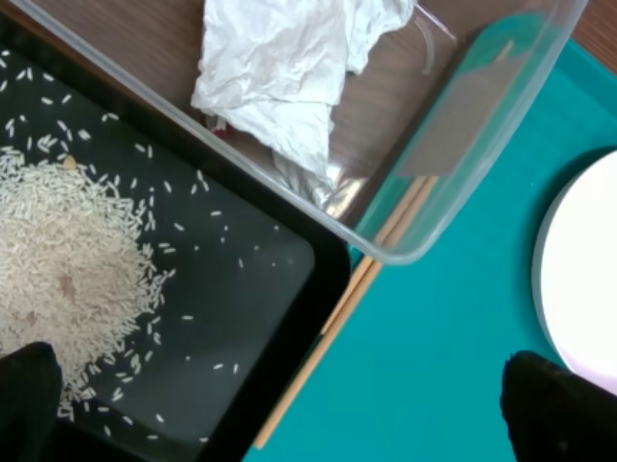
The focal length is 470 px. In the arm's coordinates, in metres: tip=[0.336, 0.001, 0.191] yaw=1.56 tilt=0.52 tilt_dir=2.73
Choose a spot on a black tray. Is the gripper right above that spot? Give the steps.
Black tray: pixel (261, 305)
Spot straight below the gripper: (214, 265)
Error right in the picture ~ 0.029 m
Error up in the picture ~ -0.026 m
Picture right, in the arm's axes = (cos(yaw), sin(yaw)) = (cos(1.56), sin(1.56)) = (0.011, 1.000)
Picture up, in the arm's axes = (-sin(yaw), cos(yaw)) = (-1.000, 0.011)
Move = error right * picture right + error up * picture up = 0.029 * (0.011, 1.000) + (-0.026) * (-1.000, 0.011) = (0.026, 0.029) m
New position = tip + move = (0.336, 0.001) + (0.026, 0.029) = (0.362, 0.030) m
Distance to move = sqrt(0.026**2 + 0.029**2) = 0.039 m
Lined up (within 0.02 m)? 0.039 >= 0.02, so no
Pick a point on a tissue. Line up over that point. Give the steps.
Tissue: pixel (305, 3)
Spot straight below the gripper: (214, 265)
Error right in the picture ~ 0.042 m
Error up in the picture ~ 0.145 m
Picture right, in the arm's axes = (cos(yaw), sin(yaw)) = (cos(1.56), sin(1.56)) = (0.011, 1.000)
Picture up, in the arm's axes = (-sin(yaw), cos(yaw)) = (-1.000, 0.011)
Move = error right * picture right + error up * picture up = 0.042 * (0.011, 1.000) + 0.145 * (-1.000, 0.011) = (-0.145, 0.044) m
New position = tip + move = (0.336, 0.001) + (-0.145, 0.044) = (0.191, 0.045) m
Distance to move = sqrt((-0.145)**2 + 0.044**2) = 0.152 m
Already lined up (within 0.02 m)? 0.152 >= 0.02, so no
